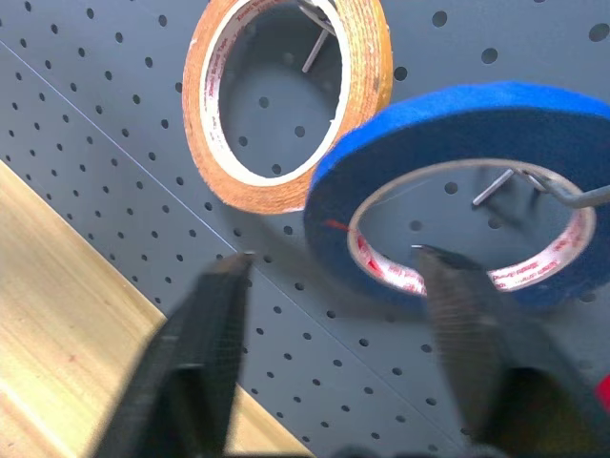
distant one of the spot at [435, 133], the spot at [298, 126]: The spot at [298, 126].
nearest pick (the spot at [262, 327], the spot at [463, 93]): The spot at [463, 93].
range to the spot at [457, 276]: 8 cm.
